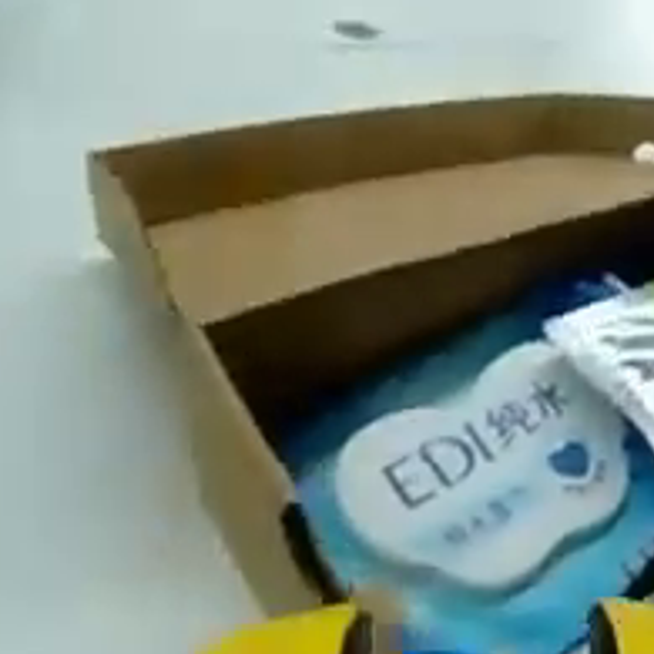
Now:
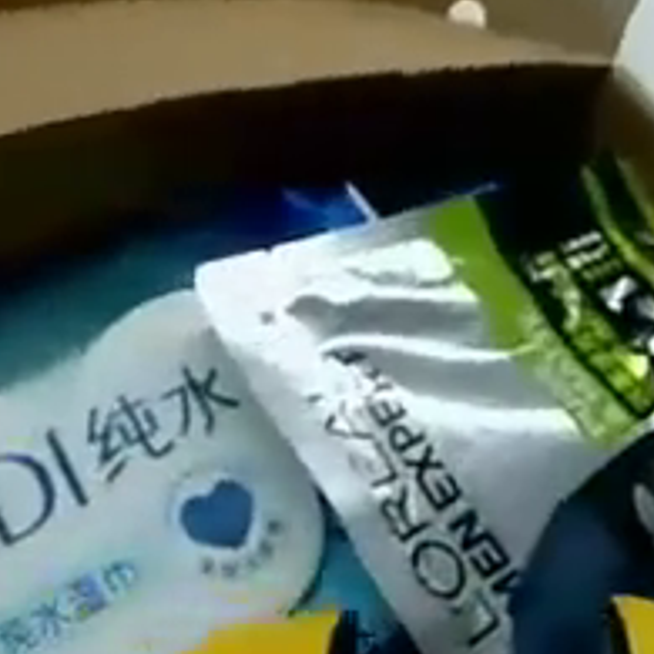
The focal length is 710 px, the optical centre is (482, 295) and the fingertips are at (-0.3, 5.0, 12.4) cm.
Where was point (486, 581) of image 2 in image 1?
out of view
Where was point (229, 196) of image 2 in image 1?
[539, 285]
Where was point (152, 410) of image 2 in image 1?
[524, 406]
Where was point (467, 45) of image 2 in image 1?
out of view
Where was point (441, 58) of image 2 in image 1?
[642, 191]
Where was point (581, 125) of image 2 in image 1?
out of view
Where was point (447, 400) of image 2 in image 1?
out of view
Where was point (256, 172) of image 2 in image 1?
[550, 271]
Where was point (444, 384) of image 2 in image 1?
out of view
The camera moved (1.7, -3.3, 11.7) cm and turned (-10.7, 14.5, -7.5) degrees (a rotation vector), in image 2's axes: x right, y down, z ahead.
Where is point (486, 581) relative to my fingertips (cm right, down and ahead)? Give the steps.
In image 1: out of view, so can't triangulate
Depth by eye ≈ 12.9 cm
Right of the camera ≈ 0.1 cm
Down from the camera ≈ 5.5 cm
From the fingertips = (right, down, depth) − fingertips = (0.1, 5.5, 12.9) − (-0.3, 5.0, 12.4) = (0.4, 0.5, 0.5) cm
Between the fingers? yes
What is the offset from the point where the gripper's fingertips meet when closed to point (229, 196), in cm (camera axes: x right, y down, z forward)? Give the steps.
In image 1: (539, 285)
Lens distortion: too large to triangulate
Depth by eye ≈ 16.1 cm
Right of the camera ≈ -6.0 cm
Down from the camera ≈ -2.4 cm
From the fingertips = (right, down, depth) − fingertips = (-6.0, -2.4, 16.1) − (-0.3, 5.0, 12.4) = (-5.7, -7.4, 3.7) cm
Between the fingers? no
